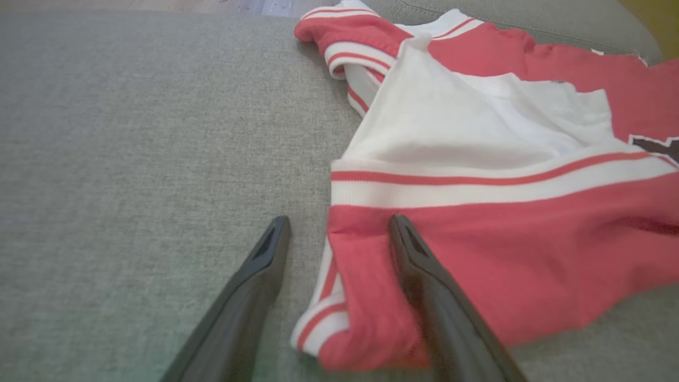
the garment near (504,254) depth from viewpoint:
0.093m
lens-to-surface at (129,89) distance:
0.131m
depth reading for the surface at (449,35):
0.198m
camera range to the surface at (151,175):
0.104m
